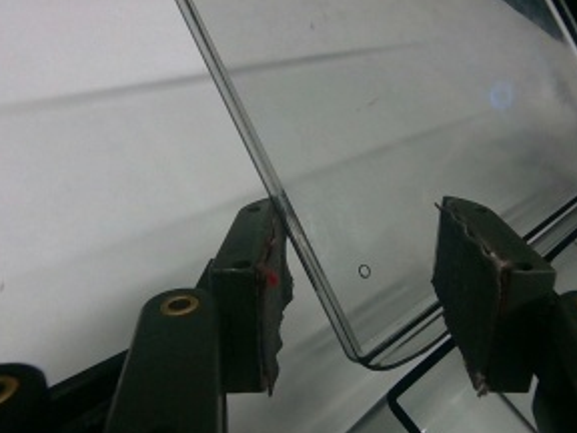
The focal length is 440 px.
### How far from the camera would you say point (57, 253) is (inches)?
5.5

### Depth to point (103, 25), please. In inches, please.
8.8

### In terms of distance from the camera, does point (151, 43) exceed point (85, 145)? (Y/N)
Y

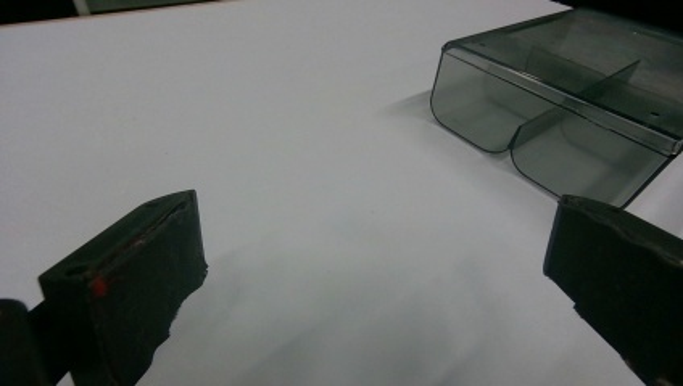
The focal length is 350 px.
### How far from the camera would you say point (31, 41) is (inches)?
10.9

### Depth to point (492, 26), please. In inches, please.
15.3

### In terms of distance from the camera, does point (247, 205) exceed point (310, 140)? (Y/N)
N

